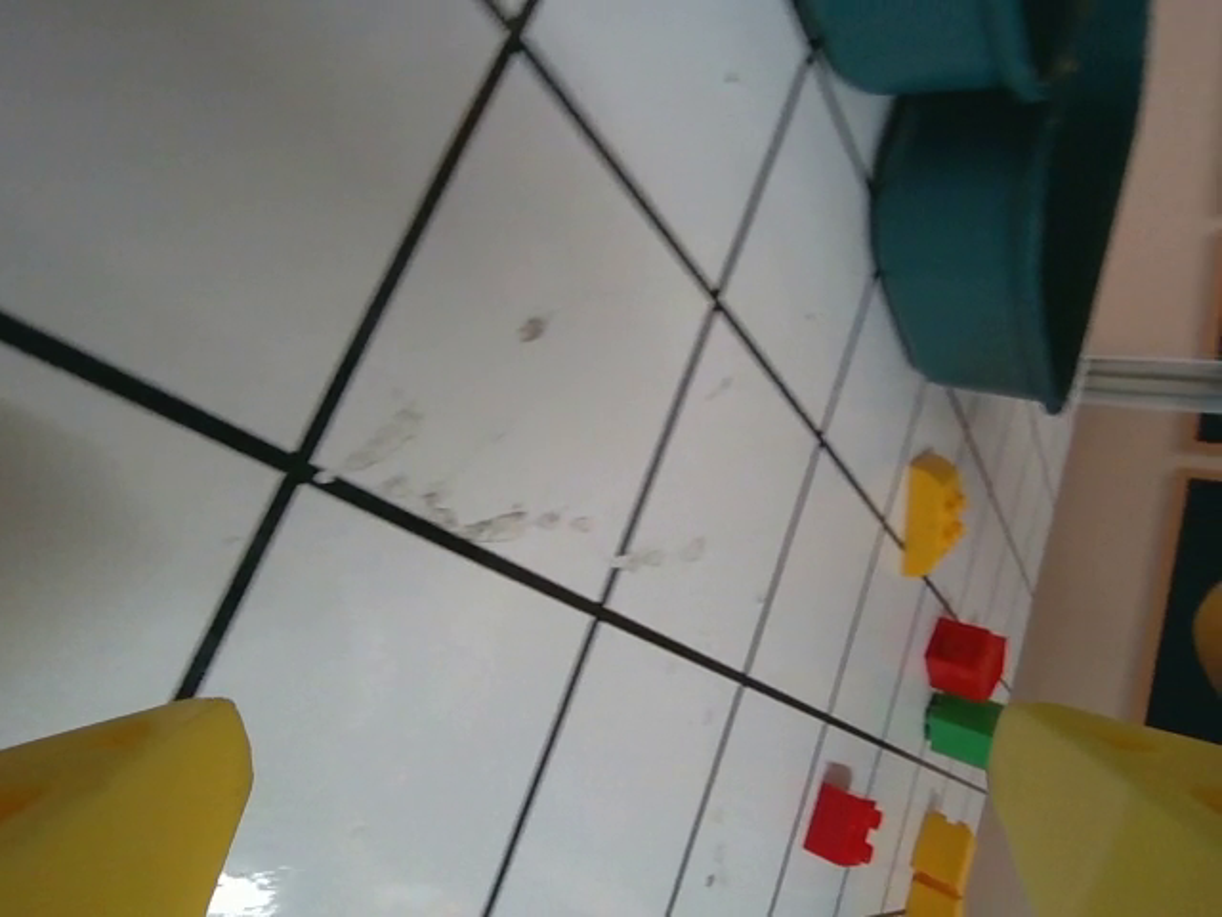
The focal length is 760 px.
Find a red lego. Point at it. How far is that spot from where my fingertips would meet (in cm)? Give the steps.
Where the fingertips would meet: at (618, 738), depth: about 9.4 cm
Red lego: at (842, 822), depth: about 35.2 cm
Forward = object depth - fingertip depth = 35.2 - 9.4 = 25.8 cm
Right of the fingertips: about 10.9 cm
Down from the fingertips: about 13.4 cm
Total distance = sqrt(forward^2 + right^2 + down^2) = sqrt(25.8^2 + 10.9^2 + 13.4^2) = 31.0 cm
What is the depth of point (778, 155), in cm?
24.8
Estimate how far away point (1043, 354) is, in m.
0.302
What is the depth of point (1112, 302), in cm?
76.3
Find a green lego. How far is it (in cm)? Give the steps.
Position in the image: (961, 725)
Edges: (950, 757), (967, 700)
Apparent size = sqrt((967 - 950)^2 + (757 - 700)^2) = 59 px
Actual size: about 3.9 cm
Depth = focal length * actual size / apparent size = 760 * 3.9 / 59 = 50.2 cm
